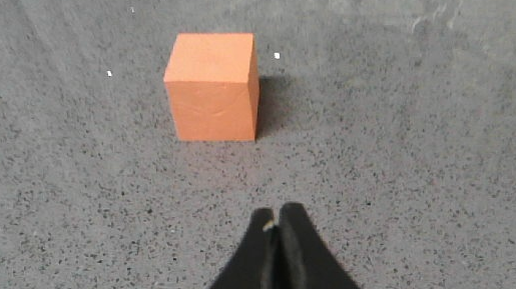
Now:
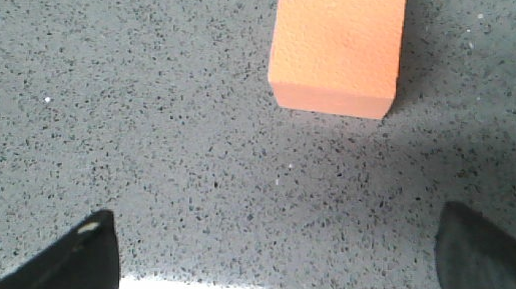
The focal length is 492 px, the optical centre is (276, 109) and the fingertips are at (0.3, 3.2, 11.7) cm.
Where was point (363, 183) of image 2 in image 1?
[242, 178]
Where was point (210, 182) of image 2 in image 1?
[119, 192]
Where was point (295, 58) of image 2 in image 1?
[183, 69]
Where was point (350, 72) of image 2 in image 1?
[218, 72]
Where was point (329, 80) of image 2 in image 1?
[205, 77]
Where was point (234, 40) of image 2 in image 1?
[147, 109]
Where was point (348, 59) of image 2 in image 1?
[217, 67]
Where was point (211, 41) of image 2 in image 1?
[130, 111]
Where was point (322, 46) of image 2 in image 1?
[201, 63]
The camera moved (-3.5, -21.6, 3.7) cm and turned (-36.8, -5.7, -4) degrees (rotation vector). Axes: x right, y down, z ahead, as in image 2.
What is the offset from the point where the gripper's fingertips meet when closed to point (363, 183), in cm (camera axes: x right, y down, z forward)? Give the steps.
In image 1: (242, 178)
Lens distortion: small
With the camera's turn undone = (242, 178) rotated by (36.8, 5.7, 4) degrees = (299, -163)
Shift in y = -163 - 183 = -346 px
Pixels from centre = -163 - 109 = -272 px
Depth = (focal length · move down - pixels from centre · move ahead) / shift = (492 · (-21.6) - (-272) · 3.7) / (-346) = (-10627.2 - (-1006.4)) / (-346) = -9620.8 / (-346) = 27.8 cm
Right of the camera = (x - centre x) · depth / focal length = (363 - 276) · 27.8 / 492 = 4.9 cm
Down from the camera = (y - centre y) · depth / focal length = (183 - 109) · 27.8 / 492 = 4.2 cm
From the fingertips = (right, down, depth) - fingertips = (4.9, 4.2, 27.8) - (0.3, 3.2, 11.7) = (4.6, 1.0, 16.1) cm
Would the fingertips close on that exact spot? no
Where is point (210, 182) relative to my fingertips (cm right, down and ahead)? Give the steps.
In image 1: (119, 192)
Lens distortion: small
With the camera's turn undone = (119, 192) rotated by (36.8, 5.7, 4) degrees = (165, -153)
Shift in y = -153 - 182 = -335 px
Pixels from centre = -153 - 109 = -262 px
Depth = (focal length · move down - pixels from centre · move ahead) / shift = (492 · (-21.6) - (-262) · 3.7) / (-335) = (-10627.2 - (-969.4)) / (-335) = -9657.8 / (-335) = 28.8 cm
Right of the camera = (x - centre x) · depth / focal length = (210 - 276) · 28.8 / 492 = -3.9 cm
Down from the camera = (y - centre y) · depth / focal length = (182 - 109) · 28.8 / 492 = 4.3 cm
From the fingertips = (right, down, depth) - fingertips = (-3.9, 4.3, 28.8) - (0.3, 3.2, 11.7) = (-4.2, 1.1, 17.1) cm
Would the fingertips close on that exact spot? no
